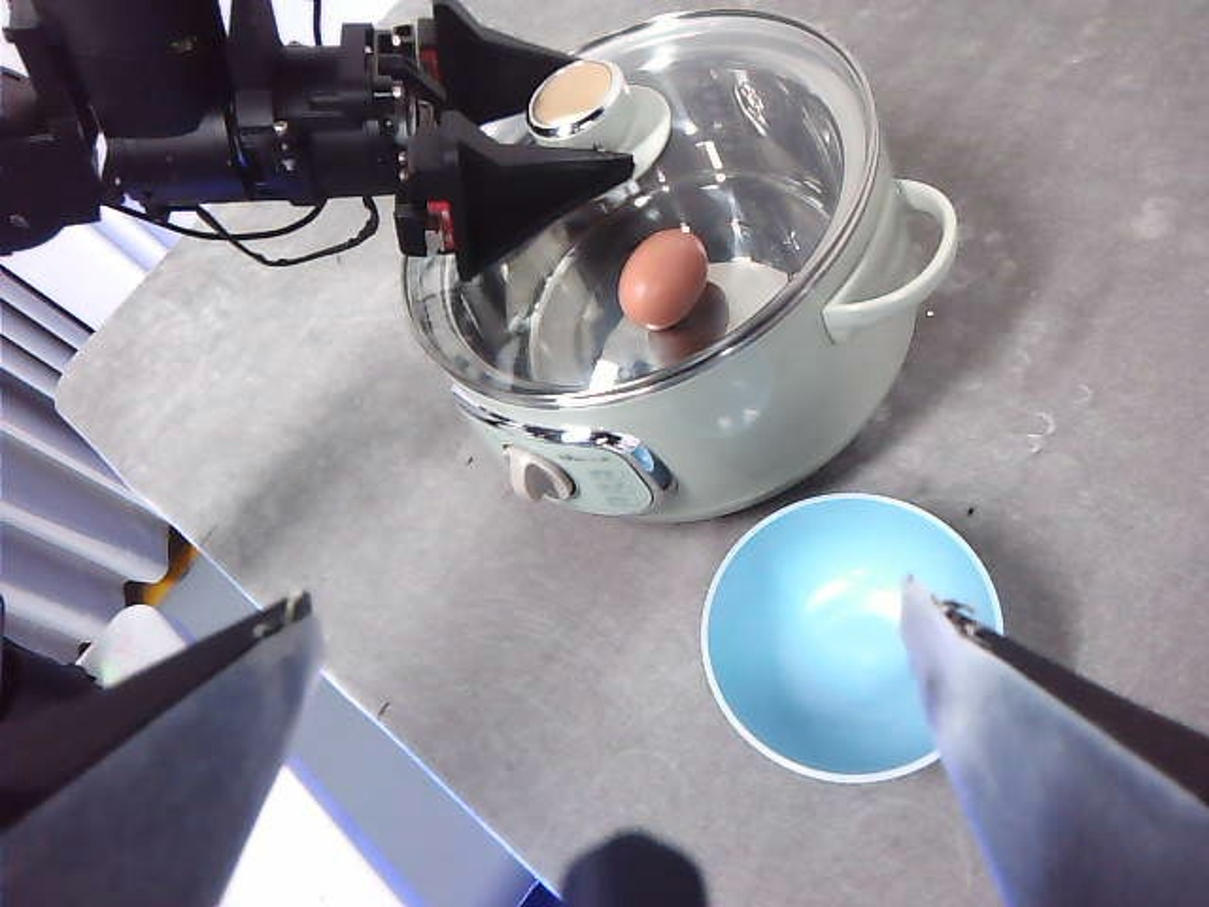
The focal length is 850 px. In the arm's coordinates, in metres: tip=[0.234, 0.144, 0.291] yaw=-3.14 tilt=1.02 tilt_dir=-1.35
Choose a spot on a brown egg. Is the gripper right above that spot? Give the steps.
Brown egg: at (662, 278)
Where the gripper would land: (845, 888)
Offset right in the picture ≈ -0.042 m
Offset up in the picture ≈ 0.271 m
Picture right, in the arm's axes = (cos(yaw), sin(yaw)) = (cos(-3.14), sin(-3.14)) = (-1.000, -0.002)
Picture up, in the arm's axes = (-sin(yaw), cos(yaw)) = (0.002, -1.000)
Move = offset right * picture right + offset up * picture up = -0.042 * (-1.000, -0.002) + 0.271 * (0.002, -1.000) = (0.043, -0.271) m
Goal = tip + move = (0.234, 0.144) + (0.043, -0.271) = (0.277, -0.127) m
Length of the move = sqrt(0.043^2 + (-0.271)^2) = 0.274 m
Lined up (within 0.02 m)? 0.274 >= 0.02, so no
